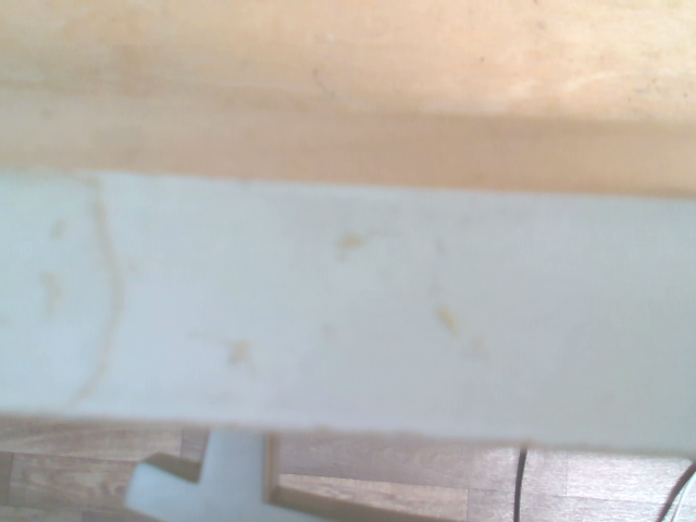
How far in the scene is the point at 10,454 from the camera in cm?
87.7

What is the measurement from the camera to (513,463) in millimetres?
856

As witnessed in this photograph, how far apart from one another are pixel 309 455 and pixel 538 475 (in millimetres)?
296

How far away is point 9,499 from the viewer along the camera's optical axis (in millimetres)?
869

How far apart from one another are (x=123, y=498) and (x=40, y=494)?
4.31 inches

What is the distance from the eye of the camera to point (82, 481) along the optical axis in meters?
0.869

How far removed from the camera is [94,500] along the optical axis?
86.5 cm

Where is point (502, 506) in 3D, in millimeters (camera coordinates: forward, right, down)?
(849, 195, 319)

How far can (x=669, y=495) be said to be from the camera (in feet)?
2.777

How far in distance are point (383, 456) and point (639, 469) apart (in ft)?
1.076

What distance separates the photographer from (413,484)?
85.6 cm

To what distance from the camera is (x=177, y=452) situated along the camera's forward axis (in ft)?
2.856

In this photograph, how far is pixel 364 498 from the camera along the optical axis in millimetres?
855

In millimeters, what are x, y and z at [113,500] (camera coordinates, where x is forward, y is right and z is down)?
(865, -307, 317)

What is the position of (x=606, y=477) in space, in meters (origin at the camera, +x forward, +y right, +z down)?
(0.851, 0.327, 0.283)
